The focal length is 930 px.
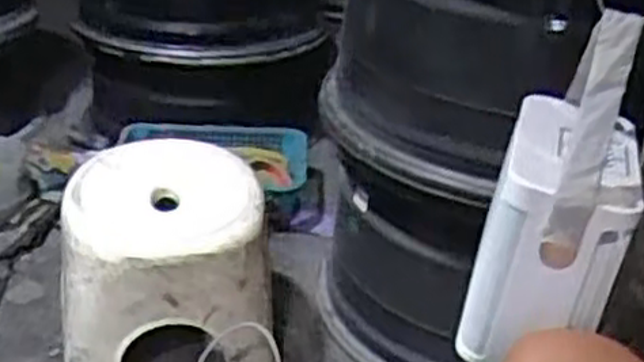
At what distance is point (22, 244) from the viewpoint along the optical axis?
1307mm

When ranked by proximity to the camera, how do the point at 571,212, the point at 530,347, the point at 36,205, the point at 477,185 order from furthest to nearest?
the point at 36,205 > the point at 477,185 > the point at 571,212 > the point at 530,347

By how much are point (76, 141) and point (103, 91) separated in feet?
0.35

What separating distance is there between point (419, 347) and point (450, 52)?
0.36 m

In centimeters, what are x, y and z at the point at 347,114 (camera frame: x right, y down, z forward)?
(2.8, -7.3, 101.3)

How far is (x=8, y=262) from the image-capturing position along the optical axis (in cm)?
126.6

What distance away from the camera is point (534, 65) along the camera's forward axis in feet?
3.00

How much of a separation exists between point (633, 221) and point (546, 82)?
1.096 ft

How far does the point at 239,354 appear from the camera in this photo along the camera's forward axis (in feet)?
3.35

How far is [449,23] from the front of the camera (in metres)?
0.87

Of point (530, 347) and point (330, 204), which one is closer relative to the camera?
point (530, 347)

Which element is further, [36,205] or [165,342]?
[36,205]

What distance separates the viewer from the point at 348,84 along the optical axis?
98.9 centimetres

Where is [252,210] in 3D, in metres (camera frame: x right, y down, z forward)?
(-0.076, 0.033, 1.026)

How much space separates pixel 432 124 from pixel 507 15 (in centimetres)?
13.4

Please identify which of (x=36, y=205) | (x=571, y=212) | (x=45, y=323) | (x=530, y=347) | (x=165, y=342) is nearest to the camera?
(x=530, y=347)

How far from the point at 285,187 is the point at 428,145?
50.0cm

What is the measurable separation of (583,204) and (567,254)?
0.04 metres

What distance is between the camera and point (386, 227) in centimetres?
103.6

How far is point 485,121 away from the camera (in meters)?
0.88

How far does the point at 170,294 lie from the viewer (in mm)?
973

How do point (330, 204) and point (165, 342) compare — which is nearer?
point (165, 342)

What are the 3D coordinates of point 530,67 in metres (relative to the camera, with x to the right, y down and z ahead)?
(0.208, -0.114, 0.917)
